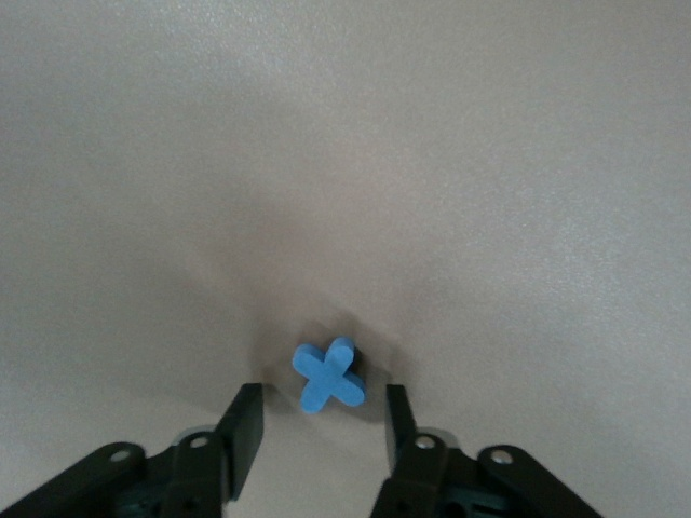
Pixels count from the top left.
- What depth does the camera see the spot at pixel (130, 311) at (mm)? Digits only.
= 150
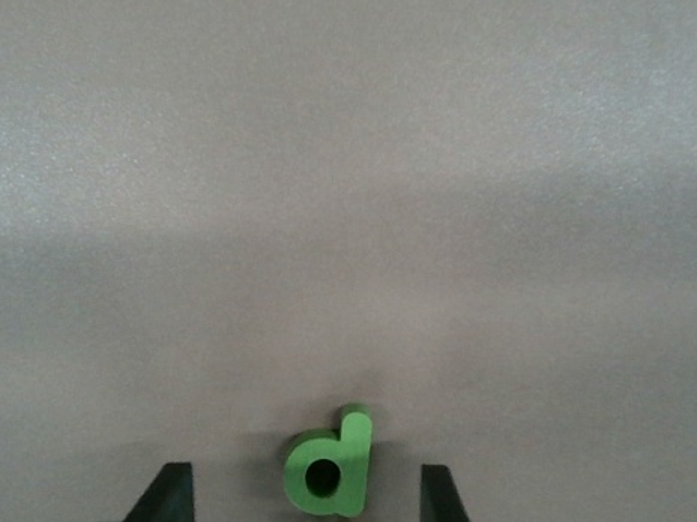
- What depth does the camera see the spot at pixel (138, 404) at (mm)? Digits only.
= 168
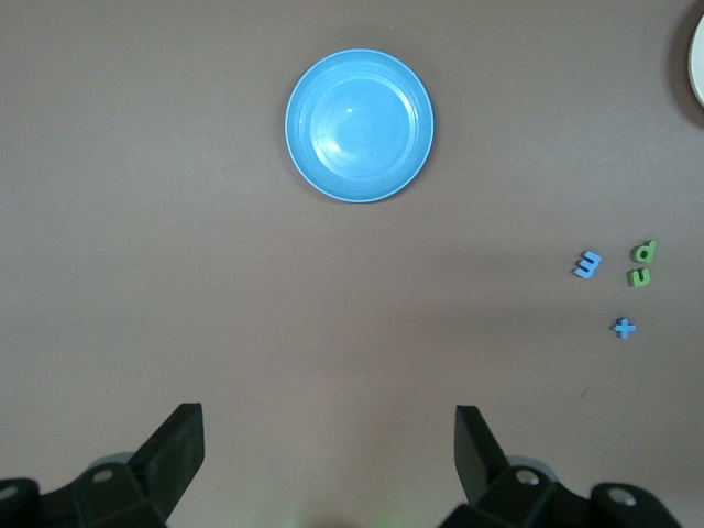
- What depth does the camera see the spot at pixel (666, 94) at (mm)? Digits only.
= 579
